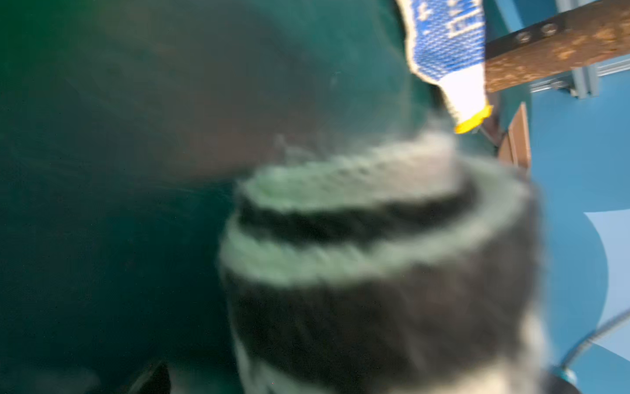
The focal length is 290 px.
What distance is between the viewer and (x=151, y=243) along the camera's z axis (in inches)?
3.86

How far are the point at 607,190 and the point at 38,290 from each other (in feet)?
2.41

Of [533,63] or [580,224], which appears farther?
[580,224]

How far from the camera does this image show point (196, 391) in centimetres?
10.8

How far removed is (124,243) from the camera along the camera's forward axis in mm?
92

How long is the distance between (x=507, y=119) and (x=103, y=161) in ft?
1.58

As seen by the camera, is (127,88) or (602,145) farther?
(602,145)

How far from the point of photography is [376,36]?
0.19 metres

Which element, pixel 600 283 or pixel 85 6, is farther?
pixel 600 283

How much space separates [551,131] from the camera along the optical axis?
1.892 ft

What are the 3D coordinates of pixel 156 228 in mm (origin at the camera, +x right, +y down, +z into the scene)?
(-54, 10, 99)

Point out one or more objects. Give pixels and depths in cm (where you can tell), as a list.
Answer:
- glove (437, 8): 21.6 cm
- scarf (372, 272)

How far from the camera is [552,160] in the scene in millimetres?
571

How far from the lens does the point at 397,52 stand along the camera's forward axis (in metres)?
0.21

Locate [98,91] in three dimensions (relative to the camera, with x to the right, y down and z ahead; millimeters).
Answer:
(-66, -30, 88)

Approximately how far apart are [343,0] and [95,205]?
16.0 cm

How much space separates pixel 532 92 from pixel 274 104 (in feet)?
2.19

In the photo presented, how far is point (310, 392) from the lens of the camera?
66 millimetres
